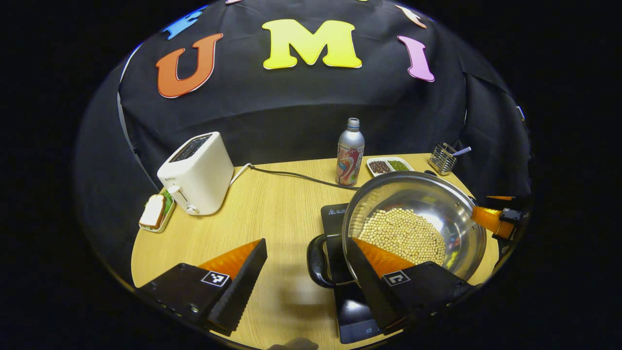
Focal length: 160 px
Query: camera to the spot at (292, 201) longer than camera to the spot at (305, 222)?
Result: Yep
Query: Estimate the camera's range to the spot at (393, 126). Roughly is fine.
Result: Approx. 0.57m
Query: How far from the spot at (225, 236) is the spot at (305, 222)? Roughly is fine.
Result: Approx. 0.18m
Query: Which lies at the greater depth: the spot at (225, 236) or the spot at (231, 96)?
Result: The spot at (231, 96)
